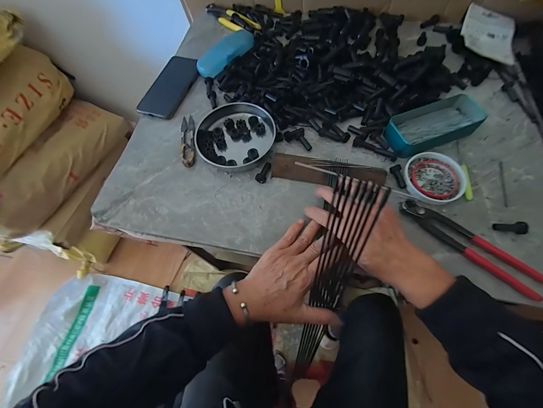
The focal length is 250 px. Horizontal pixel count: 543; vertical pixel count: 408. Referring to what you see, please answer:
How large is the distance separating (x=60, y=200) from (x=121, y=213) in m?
0.805

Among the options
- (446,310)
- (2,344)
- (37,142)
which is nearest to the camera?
(446,310)

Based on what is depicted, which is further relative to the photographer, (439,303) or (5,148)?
(5,148)

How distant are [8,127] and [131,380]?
101.0cm

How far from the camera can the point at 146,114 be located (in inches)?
19.66

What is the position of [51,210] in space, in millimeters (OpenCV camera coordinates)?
(-849, 26, 945)

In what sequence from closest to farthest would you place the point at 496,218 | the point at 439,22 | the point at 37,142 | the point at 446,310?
the point at 446,310, the point at 496,218, the point at 439,22, the point at 37,142

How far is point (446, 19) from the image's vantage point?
0.581 meters

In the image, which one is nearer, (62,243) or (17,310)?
(62,243)

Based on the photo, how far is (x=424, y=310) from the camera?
265 millimetres

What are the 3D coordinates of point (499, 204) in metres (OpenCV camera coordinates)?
(0.359, 0.001, 0.386)

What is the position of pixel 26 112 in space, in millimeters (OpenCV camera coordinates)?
(-855, -320, 854)

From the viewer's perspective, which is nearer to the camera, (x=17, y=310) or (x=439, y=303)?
(x=439, y=303)

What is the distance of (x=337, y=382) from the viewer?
1.634 ft

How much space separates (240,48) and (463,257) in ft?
1.917

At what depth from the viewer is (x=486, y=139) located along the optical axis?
17.23 inches

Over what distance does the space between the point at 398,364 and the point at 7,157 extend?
4.179ft

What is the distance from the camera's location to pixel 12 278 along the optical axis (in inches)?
51.89

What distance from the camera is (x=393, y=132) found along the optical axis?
1.380 ft

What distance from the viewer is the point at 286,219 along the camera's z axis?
39.1 centimetres

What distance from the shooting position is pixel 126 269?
116.5cm

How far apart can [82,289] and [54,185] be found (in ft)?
1.649

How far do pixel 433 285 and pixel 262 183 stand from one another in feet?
0.897
